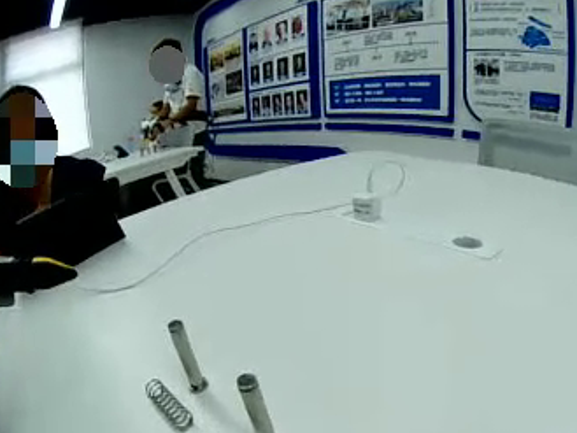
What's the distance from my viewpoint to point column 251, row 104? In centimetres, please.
384.8 centimetres
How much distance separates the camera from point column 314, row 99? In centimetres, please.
307.6 centimetres
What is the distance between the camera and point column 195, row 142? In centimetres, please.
265.8 centimetres
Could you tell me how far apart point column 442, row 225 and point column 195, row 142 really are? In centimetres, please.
240.4 centimetres
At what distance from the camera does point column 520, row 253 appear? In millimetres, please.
397 millimetres
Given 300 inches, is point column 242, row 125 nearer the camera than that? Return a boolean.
true
